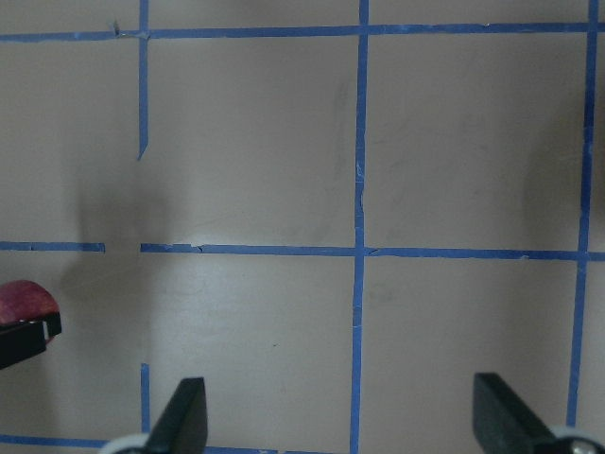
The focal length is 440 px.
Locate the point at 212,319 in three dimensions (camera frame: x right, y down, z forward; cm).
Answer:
(-10.5, 10.5, 50.1)

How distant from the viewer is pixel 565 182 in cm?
46.0

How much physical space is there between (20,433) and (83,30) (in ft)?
1.588

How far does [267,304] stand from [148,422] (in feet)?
0.664

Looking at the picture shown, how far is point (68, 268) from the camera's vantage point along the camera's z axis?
51.0 centimetres

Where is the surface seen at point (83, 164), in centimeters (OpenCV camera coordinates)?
(-25.1, -7.2, 50.0)

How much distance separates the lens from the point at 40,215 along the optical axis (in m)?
0.508

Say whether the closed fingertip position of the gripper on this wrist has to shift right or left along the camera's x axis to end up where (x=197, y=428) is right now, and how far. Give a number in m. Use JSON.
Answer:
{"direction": "left", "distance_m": 0.044}

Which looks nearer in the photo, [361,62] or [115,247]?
[361,62]

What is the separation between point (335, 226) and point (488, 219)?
163 millimetres

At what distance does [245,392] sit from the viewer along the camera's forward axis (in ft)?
1.656

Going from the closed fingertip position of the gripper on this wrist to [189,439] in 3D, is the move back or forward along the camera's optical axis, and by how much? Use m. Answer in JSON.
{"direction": "back", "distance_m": 0.035}

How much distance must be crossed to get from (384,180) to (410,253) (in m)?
0.084

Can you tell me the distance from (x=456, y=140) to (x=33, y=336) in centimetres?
44.9

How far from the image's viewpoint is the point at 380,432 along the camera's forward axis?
19.53 inches

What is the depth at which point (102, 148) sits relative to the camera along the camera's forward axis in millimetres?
497

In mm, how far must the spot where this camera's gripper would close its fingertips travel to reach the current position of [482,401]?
50

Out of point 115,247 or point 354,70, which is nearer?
point 354,70

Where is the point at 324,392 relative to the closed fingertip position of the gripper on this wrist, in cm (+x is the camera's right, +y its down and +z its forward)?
(1.1, 13.0, 33.7)

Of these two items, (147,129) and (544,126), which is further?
(147,129)

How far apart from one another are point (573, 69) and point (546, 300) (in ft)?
0.796

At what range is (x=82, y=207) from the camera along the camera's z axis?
19.82 inches

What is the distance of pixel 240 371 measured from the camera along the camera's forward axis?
503 mm

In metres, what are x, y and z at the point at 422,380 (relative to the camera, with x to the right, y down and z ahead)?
(0.130, 0.170, 0.488)

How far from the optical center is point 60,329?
0.429 metres
